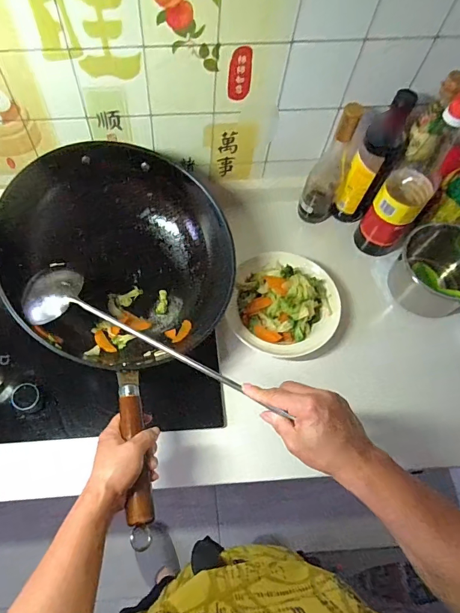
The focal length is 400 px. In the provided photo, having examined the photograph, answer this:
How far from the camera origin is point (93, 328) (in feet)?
1.889

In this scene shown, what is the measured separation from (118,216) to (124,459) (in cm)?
38.7

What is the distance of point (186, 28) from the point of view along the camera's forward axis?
0.552m

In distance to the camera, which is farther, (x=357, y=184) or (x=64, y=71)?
(x=357, y=184)

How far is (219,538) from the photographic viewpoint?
1.137 m

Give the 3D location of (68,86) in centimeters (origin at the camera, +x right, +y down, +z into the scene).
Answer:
(-23.1, -30.7, 58.5)

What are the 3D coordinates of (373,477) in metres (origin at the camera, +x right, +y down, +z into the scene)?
(0.131, 0.159, 0.360)

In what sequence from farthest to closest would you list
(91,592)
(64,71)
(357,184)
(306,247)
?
1. (306,247)
2. (357,184)
3. (64,71)
4. (91,592)

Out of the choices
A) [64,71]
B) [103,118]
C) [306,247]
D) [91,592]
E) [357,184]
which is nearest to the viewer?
[91,592]

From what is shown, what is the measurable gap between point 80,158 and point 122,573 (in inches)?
43.02

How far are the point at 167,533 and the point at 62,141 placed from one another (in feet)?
3.469

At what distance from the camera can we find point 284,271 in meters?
0.674

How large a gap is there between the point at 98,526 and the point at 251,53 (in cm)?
62.4

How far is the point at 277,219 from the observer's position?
81.7cm

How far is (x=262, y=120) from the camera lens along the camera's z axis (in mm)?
681

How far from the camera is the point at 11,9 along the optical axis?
1.642 feet

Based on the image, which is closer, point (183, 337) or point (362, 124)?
point (183, 337)

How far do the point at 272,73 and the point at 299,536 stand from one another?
45.41 inches

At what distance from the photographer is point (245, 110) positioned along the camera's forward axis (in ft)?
2.166

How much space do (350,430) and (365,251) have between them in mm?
474

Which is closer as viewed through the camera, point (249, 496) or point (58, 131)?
point (58, 131)

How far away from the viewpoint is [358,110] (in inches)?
25.48

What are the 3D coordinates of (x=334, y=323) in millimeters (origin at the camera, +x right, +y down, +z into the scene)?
(167, 32, 661)
